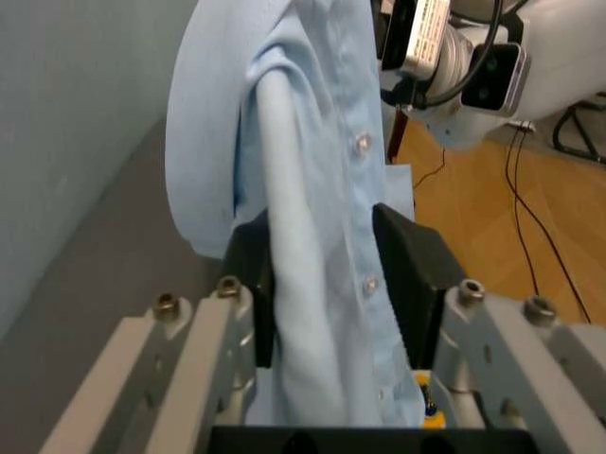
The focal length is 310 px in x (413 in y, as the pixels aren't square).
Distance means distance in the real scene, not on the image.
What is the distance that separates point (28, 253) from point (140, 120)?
1.025 feet

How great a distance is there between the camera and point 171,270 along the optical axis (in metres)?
0.530

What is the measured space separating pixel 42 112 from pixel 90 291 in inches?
8.98

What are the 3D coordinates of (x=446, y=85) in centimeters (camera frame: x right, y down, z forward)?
(13.8, -10.1, 28.7)

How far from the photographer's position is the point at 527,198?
1299 mm

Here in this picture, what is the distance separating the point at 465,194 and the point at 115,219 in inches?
49.28

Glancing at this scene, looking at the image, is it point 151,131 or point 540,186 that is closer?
point 151,131

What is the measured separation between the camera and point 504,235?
1.182 metres

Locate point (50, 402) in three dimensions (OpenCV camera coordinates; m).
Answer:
(-0.338, 0.177, 0.414)

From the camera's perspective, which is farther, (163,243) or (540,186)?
(540,186)

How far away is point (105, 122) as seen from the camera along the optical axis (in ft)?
1.995

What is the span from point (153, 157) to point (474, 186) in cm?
123.6

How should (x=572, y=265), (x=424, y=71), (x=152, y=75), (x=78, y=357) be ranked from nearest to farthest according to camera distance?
(x=424, y=71), (x=78, y=357), (x=152, y=75), (x=572, y=265)

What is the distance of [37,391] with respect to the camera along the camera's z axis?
0.421 metres

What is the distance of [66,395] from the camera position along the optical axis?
1.371 feet

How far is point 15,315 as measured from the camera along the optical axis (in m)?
0.476

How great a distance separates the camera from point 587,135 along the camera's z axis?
5.114 feet

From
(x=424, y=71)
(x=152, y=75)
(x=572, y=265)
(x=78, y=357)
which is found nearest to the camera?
(x=424, y=71)

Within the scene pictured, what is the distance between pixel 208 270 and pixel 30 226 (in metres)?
0.285

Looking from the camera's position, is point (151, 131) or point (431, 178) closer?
point (151, 131)

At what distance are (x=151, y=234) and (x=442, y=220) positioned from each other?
1.030 metres

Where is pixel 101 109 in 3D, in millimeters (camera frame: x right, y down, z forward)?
(-388, -175, 597)

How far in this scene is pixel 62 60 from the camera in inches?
19.98
